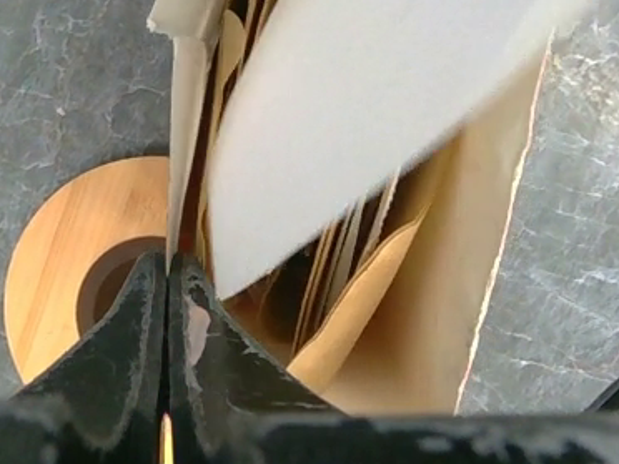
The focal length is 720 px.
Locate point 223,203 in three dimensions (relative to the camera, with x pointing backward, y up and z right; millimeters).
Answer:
(-134, 5, -16)

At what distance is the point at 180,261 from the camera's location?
13.5 cm

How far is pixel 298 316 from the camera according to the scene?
153 mm

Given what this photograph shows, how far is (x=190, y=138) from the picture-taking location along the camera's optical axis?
13.5cm

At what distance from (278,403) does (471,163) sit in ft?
0.276

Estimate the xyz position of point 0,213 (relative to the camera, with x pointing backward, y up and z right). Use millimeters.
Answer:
(-287, 7, -130)

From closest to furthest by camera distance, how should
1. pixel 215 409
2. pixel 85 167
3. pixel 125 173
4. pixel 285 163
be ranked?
pixel 215 409 → pixel 285 163 → pixel 125 173 → pixel 85 167

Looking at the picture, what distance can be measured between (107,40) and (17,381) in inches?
5.91

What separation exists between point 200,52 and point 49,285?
0.544 feet

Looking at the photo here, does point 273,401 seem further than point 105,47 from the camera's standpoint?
No

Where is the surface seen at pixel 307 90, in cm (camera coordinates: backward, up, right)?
(-12.6, 2.5, -0.1)

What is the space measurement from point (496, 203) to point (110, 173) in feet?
0.522

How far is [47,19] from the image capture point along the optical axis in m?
0.276

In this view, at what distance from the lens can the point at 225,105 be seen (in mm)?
136

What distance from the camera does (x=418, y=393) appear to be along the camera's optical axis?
0.491 feet

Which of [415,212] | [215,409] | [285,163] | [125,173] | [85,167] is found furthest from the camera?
[85,167]

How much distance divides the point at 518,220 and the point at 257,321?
16.5cm

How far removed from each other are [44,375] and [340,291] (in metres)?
0.078

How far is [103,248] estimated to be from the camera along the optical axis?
0.264 m

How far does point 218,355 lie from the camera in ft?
0.304

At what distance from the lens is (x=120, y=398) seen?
7.7 centimetres

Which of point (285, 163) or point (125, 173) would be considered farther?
point (125, 173)

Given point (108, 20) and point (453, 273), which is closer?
point (453, 273)
